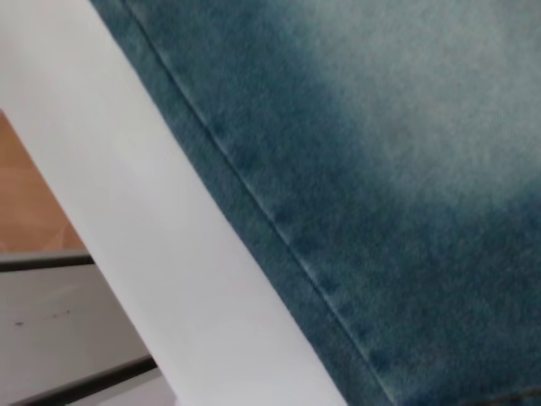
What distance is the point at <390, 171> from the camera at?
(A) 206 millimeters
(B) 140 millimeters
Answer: (A)
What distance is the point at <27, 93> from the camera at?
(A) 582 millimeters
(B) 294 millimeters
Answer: (B)
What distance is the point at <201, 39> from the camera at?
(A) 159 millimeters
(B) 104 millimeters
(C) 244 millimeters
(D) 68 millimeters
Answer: (C)
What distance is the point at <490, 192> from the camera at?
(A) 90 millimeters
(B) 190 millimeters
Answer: (B)
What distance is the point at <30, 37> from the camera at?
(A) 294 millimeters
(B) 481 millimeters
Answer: (A)
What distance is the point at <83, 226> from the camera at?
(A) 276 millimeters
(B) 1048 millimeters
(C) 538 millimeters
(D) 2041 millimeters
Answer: (A)
